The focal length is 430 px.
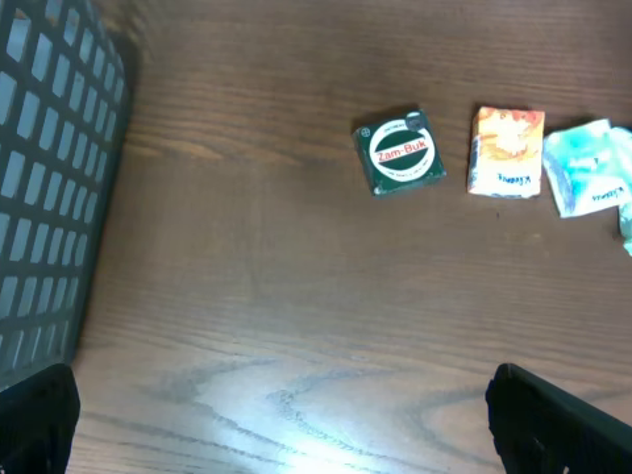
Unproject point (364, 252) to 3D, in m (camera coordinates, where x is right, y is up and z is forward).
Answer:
(0.042, -0.014, 0.393)

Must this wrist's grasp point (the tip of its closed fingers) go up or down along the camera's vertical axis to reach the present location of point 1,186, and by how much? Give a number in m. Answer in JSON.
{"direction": "up", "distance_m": 0.062}

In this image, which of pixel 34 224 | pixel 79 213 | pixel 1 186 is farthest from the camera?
pixel 79 213

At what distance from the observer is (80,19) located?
0.894 ft

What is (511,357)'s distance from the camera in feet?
1.263

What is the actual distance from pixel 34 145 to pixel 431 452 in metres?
0.382

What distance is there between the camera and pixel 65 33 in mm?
255

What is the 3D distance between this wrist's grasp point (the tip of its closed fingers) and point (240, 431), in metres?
0.314

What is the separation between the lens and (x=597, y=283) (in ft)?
1.295

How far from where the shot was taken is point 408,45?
0.420m

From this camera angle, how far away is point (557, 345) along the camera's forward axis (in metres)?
0.387

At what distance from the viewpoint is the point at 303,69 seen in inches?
16.33

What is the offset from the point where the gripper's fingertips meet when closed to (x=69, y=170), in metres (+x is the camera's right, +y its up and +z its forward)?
(-0.168, 0.082, 0.197)

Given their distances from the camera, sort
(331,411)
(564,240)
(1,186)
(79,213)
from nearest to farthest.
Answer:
(1,186) → (79,213) → (331,411) → (564,240)

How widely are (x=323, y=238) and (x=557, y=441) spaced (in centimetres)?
32.6

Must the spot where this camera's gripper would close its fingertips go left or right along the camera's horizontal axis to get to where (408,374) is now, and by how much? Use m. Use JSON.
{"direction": "right", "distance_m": 0.090}

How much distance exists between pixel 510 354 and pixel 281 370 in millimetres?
200

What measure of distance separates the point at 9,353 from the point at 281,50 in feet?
1.128

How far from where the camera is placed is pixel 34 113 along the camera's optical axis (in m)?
0.238

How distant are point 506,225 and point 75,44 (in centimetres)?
37.4

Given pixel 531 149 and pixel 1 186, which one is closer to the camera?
pixel 1 186

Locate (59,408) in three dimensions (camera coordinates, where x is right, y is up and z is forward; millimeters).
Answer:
(-55, -37, 87)

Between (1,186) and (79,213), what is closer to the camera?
(1,186)

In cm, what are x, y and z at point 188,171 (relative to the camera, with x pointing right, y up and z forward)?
(-12.2, 6.2, 39.9)

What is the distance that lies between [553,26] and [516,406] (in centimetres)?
45.3

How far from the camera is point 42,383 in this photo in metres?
0.081
